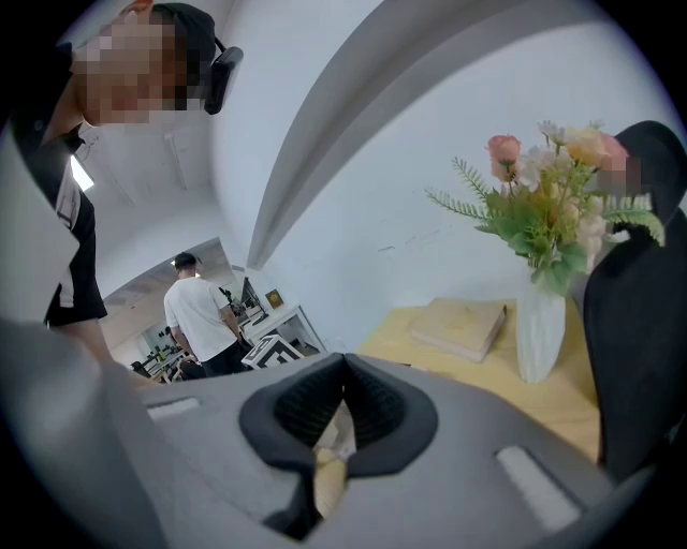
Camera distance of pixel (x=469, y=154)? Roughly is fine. 28cm
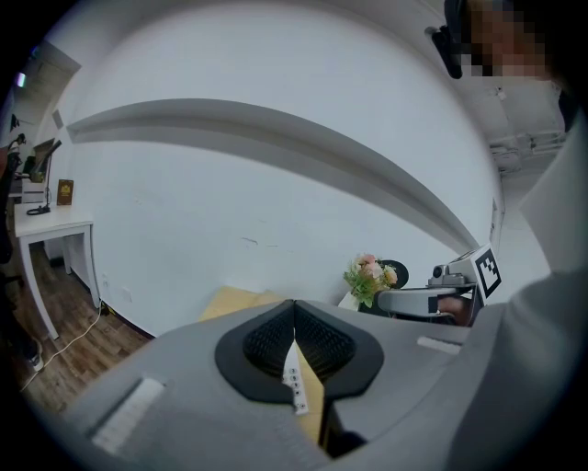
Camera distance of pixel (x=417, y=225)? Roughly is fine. 75cm
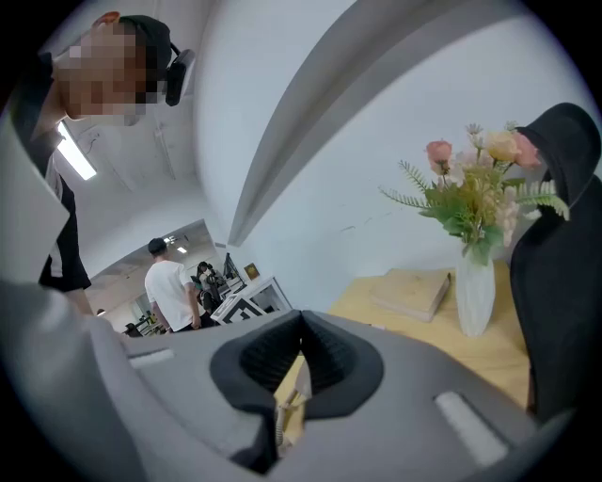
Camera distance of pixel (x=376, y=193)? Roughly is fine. 46cm
